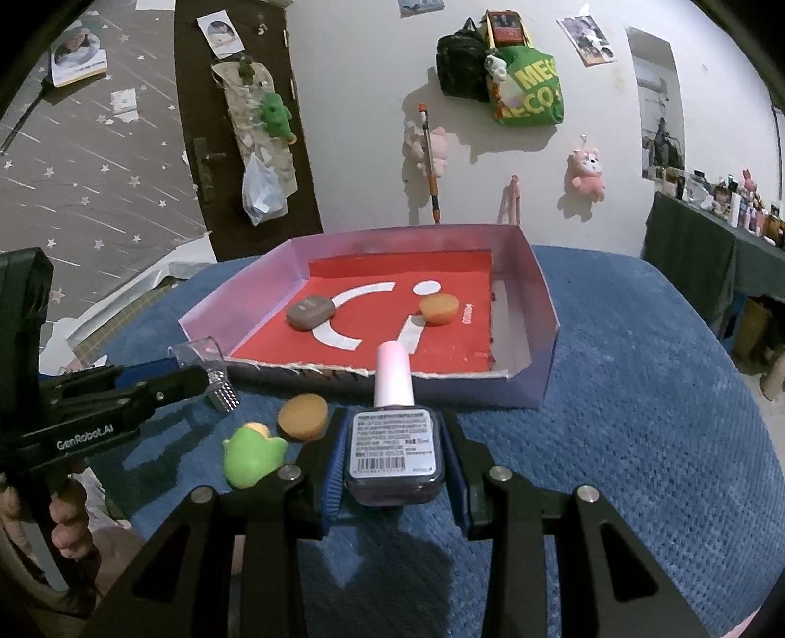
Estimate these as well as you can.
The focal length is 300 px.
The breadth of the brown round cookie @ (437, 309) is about 1.4 inches.
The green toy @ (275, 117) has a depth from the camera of 37.6 inches.
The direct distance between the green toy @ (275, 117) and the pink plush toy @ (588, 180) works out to 55.0 inches.
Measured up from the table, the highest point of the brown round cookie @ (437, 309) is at 0.7 inches.
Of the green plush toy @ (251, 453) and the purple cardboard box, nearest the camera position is the green plush toy.
